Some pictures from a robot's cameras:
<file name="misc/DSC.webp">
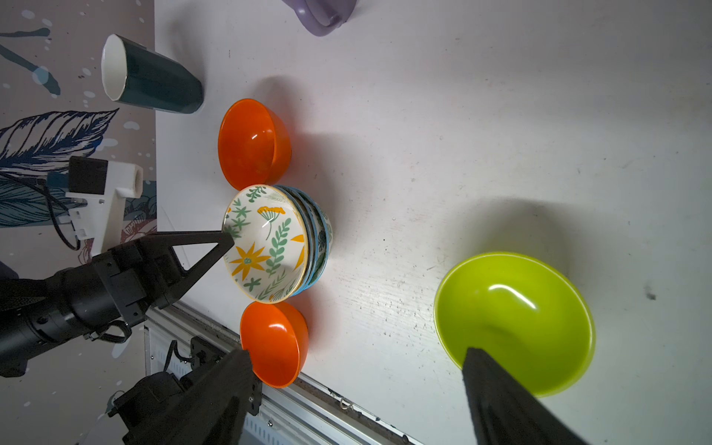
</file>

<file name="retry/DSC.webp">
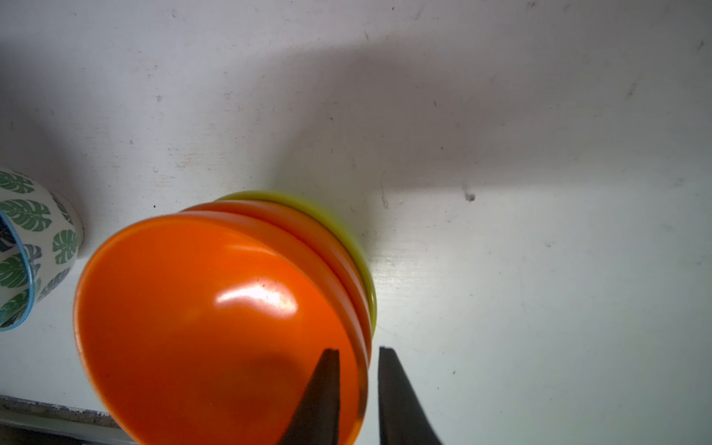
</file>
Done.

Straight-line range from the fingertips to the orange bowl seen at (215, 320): 3.3 in.
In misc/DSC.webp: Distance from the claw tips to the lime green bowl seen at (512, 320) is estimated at 8.2 in.
